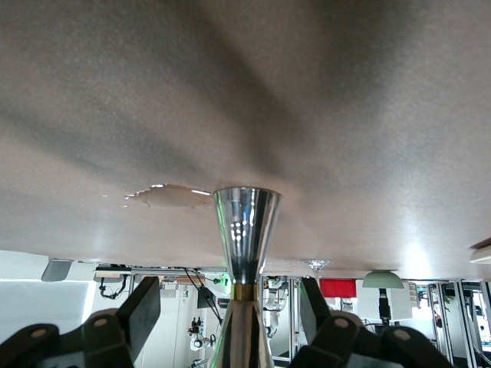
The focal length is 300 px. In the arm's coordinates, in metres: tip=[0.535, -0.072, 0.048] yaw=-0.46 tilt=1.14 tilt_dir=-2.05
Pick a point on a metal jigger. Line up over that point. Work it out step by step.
Metal jigger: at (246, 231)
Spot straight below the gripper: (229, 275)
Offset right in the picture ≈ 0.010 m
Offset up in the picture ≈ 0.018 m
Picture right, in the arm's axes = (cos(yaw), sin(yaw)) = (cos(-0.46), sin(-0.46)) = (0.896, -0.444)
Picture up, in the arm's axes = (-sin(yaw), cos(yaw)) = (0.444, 0.896)
Move = offset right × picture right + offset up × picture up = 0.010 × (0.896, -0.444) + 0.018 × (0.444, 0.896) = (0.017, 0.012) m
Target = tip + move = (0.535, -0.072) + (0.017, 0.012) = (0.552, -0.060) m
Distance to move = √(0.017² + 0.012²) = 0.021 m
Already lined up (within 0.02 m)? 0.021 ≥ 0.02, so no
